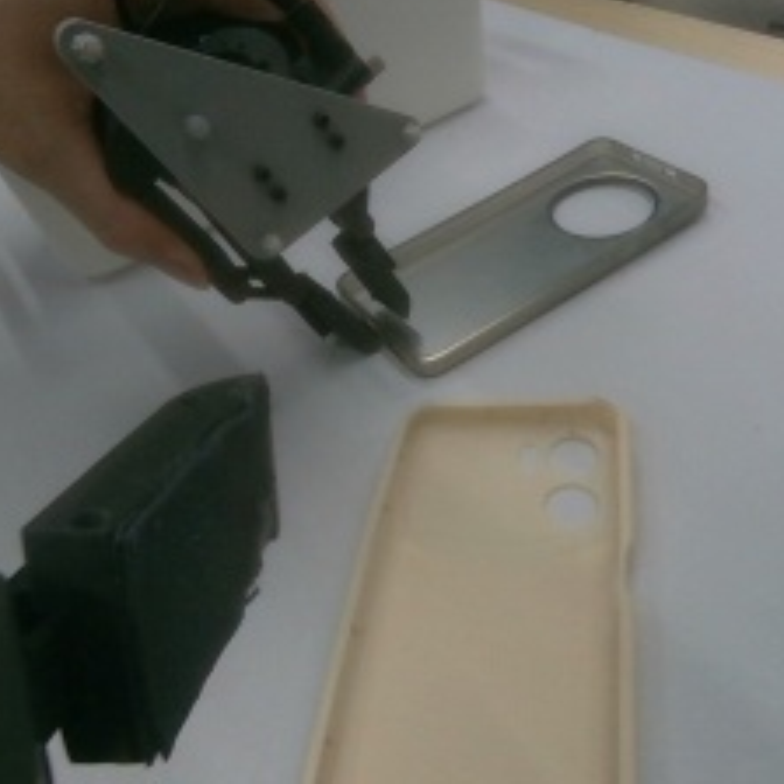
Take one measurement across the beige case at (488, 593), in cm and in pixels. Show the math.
True span ≈ 8.1 cm
Edges: (355, 593), (624, 593)
Span in pixels = 624 − 355 = 269 px
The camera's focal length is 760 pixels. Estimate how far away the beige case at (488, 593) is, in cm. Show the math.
Depth = focal length × true span ÷ span in pixels = 760 × 8.1 ÷ 269 = 22.9 cm
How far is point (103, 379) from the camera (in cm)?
32.7
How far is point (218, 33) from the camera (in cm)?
21.6
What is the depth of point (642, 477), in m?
0.254
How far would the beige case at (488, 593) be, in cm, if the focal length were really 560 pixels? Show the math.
Depth = focal length × true span ÷ span in pixels = 560 × 8.1 ÷ 269 = 16.9 cm
